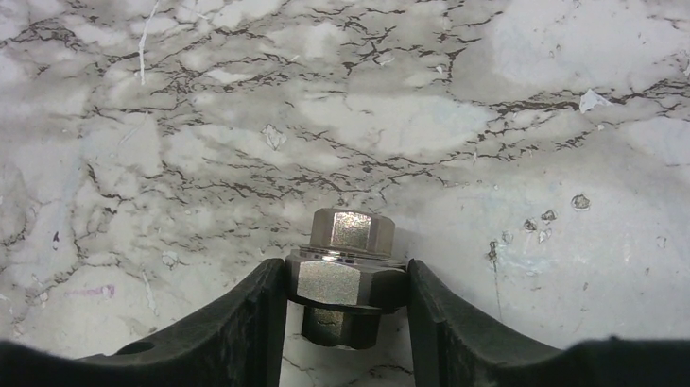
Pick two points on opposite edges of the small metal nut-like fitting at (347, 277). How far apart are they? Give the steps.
True span ≈ 4.4 cm
Opposite edges: (347, 210), (347, 346)
Span in the image = 346 - 210 = 136 px
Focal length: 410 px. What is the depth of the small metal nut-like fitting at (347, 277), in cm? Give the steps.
Distance from the camera = focal length × true span / span in the image = 410 × 4.4 / 136 = 13.3 cm
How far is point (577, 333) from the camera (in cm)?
14.0
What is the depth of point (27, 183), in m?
0.195
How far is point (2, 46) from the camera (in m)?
0.209
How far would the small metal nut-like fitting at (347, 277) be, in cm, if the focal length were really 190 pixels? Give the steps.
Distance from the camera = focal length × true span / span in the image = 190 × 4.4 / 136 = 6.1 cm
